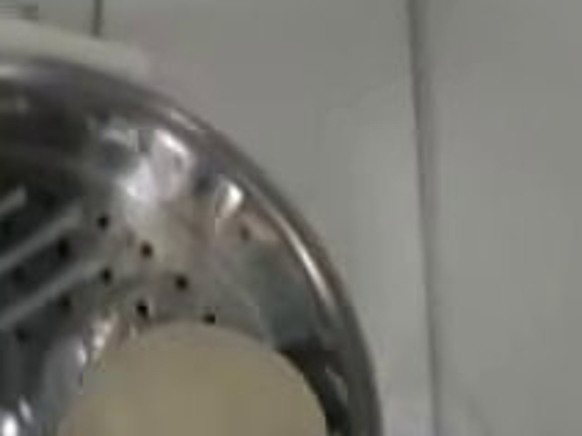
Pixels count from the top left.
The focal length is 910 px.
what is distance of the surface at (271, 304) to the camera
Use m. 0.403 metres
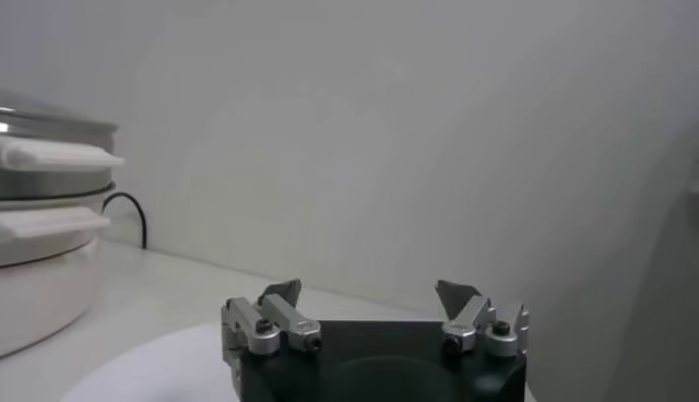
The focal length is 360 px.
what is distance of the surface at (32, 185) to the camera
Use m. 0.303 metres
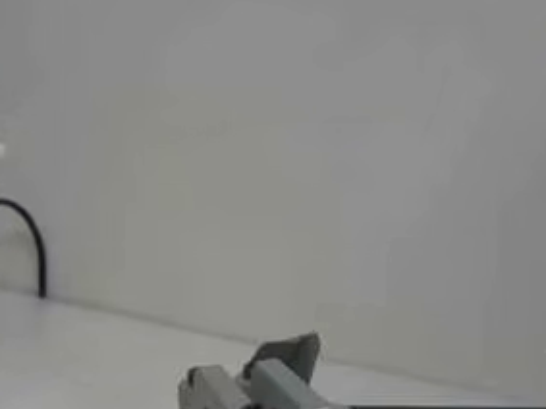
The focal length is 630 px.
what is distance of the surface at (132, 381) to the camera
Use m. 0.541 metres
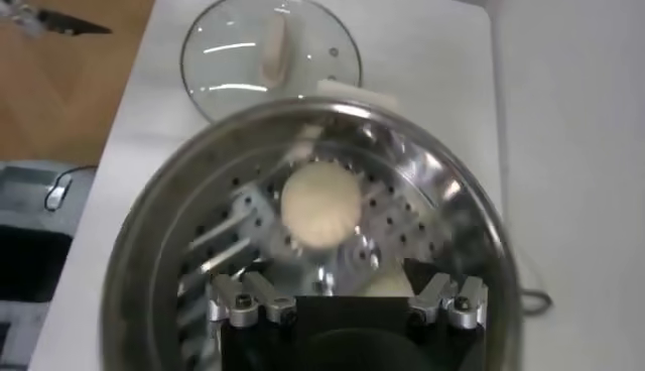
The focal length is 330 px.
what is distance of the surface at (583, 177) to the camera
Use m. 0.444 metres
